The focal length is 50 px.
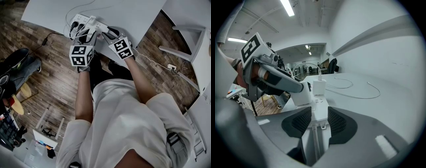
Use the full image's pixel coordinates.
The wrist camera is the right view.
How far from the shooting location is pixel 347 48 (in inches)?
47.58

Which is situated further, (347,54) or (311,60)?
(311,60)

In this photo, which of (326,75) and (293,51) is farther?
(293,51)

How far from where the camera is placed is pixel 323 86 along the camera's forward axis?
0.17 m

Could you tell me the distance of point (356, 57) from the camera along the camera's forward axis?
980mm

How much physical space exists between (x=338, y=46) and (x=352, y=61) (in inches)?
33.65

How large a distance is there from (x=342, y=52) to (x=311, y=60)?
4030mm

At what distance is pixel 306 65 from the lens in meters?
5.19

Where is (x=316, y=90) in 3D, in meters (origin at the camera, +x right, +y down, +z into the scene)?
(-0.017, 0.026, 0.171)

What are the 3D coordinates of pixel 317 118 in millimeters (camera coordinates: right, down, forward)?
(-6, 77, 94)

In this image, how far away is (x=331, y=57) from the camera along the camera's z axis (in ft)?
8.33

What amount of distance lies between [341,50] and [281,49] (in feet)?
10.26

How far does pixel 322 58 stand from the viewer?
4.90 m

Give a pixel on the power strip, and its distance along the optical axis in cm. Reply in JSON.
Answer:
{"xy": [317, 110], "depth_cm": 11.8}

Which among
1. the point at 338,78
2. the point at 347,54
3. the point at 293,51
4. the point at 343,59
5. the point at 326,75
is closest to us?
the point at 338,78

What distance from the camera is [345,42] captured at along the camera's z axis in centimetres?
102.3

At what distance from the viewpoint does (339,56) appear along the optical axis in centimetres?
183.4

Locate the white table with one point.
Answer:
(386,98)

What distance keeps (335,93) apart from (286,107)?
0.752 ft
